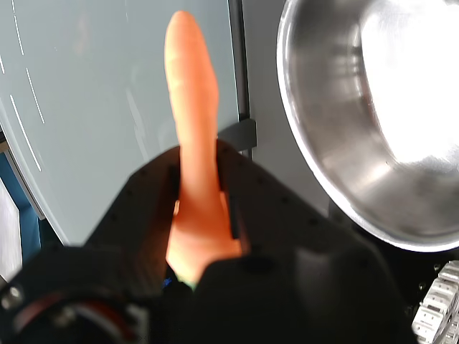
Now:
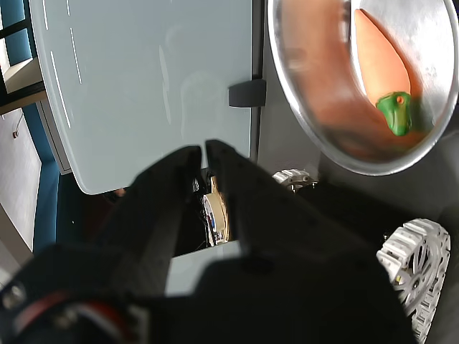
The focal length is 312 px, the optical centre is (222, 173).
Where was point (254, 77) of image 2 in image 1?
[241, 116]
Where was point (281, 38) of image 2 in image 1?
[295, 96]
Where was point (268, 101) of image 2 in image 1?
[259, 141]
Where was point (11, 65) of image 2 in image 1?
out of view
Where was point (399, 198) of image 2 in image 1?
hidden
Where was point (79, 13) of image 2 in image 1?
[39, 78]
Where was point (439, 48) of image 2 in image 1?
out of view
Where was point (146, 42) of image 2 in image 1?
[121, 100]
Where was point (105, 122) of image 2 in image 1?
[90, 194]
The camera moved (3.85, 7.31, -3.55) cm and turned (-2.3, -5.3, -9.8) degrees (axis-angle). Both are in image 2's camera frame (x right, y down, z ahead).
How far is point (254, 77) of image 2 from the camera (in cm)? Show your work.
Same point in image 1: (241, 116)
Lens distortion: too large to triangulate
Estimated depth: about 55.5 cm
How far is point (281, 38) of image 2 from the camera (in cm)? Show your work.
Same point in image 1: (295, 96)
Lens distortion: too large to triangulate
Estimated depth: about 28.3 cm
